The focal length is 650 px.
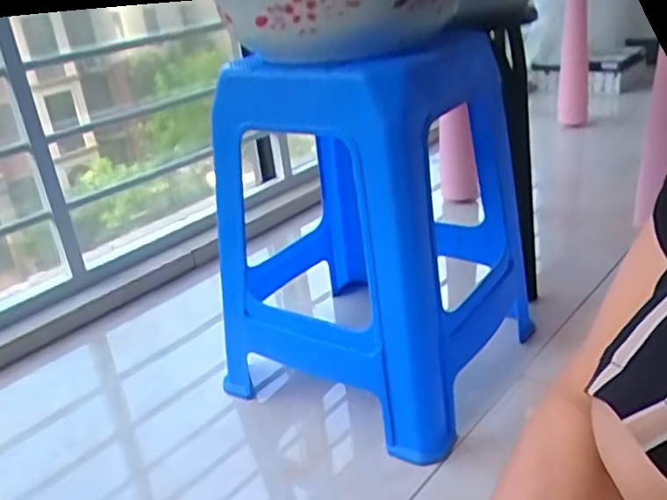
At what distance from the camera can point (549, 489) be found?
0.366 m

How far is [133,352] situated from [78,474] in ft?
0.891

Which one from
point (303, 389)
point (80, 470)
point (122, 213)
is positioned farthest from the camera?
point (122, 213)

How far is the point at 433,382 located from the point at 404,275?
0.148 m

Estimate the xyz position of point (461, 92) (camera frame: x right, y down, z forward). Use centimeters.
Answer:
(15.8, -19.5, 81.1)

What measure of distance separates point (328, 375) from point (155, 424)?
0.797 meters

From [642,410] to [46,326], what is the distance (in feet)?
3.834

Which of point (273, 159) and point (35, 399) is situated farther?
point (273, 159)

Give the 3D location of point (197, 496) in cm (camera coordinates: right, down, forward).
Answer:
(-34.4, 62.2, 164.7)

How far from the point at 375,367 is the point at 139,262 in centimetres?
76.5

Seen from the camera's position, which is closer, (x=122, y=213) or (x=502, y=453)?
(x=502, y=453)

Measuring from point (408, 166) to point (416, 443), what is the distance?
0.340 m

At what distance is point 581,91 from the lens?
211.4 cm

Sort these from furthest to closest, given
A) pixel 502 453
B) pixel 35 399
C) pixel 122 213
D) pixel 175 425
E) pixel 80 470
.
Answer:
pixel 122 213
pixel 175 425
pixel 80 470
pixel 35 399
pixel 502 453

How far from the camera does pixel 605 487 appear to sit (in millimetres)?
371

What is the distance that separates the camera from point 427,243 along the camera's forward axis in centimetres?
76.0

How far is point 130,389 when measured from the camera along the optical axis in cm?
139.7

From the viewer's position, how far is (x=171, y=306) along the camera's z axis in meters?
1.407

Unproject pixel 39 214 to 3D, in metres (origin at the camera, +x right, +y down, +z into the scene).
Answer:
(-0.559, -0.068, 1.244)

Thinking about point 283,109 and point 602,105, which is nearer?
point 283,109

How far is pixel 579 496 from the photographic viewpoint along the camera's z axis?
0.364 metres

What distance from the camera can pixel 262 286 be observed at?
102.6 centimetres

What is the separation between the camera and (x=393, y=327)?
76.6cm
